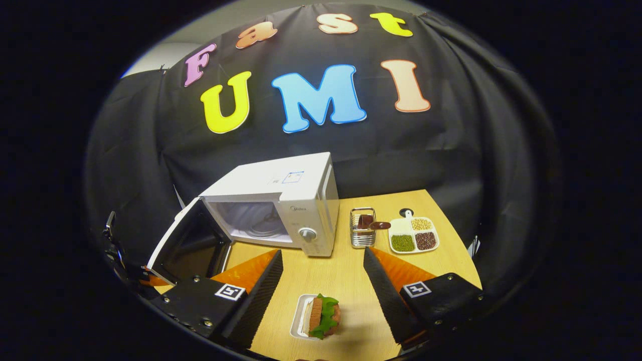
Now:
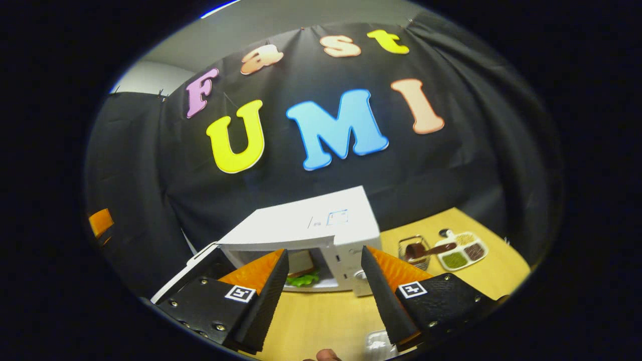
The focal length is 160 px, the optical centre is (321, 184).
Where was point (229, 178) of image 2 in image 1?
[218, 138]
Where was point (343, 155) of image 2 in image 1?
[320, 122]
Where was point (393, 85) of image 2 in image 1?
[383, 64]
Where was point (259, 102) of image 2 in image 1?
[248, 73]
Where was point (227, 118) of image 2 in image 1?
[220, 86]
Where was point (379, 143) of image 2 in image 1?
[356, 115]
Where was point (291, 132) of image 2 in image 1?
[275, 99]
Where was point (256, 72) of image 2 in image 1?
[250, 46]
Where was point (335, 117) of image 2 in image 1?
[316, 88]
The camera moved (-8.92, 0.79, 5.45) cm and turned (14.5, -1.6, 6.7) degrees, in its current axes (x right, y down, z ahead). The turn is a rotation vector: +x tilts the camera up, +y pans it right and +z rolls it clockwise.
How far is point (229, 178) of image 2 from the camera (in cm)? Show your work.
Match in image 1: (218, 138)
Lens distortion: too large to triangulate
Depth ≈ 59.8 cm
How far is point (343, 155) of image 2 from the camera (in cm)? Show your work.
Match in image 1: (320, 122)
Lens distortion: too large to triangulate
Depth ≈ 54.7 cm
